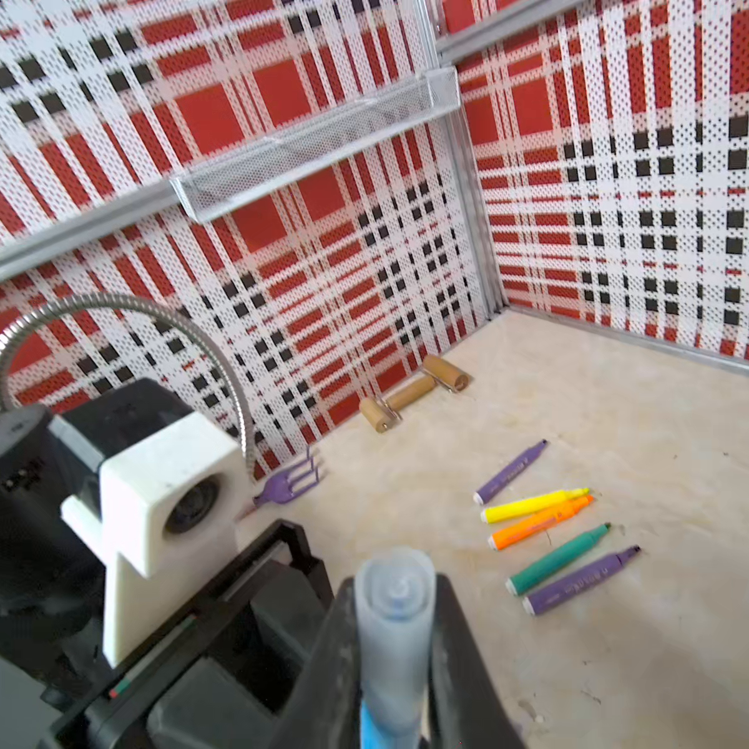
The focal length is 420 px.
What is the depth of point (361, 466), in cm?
63.9
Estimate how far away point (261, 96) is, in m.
0.608
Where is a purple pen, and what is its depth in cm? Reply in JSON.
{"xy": [585, 578], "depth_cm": 39.4}
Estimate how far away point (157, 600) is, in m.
0.141
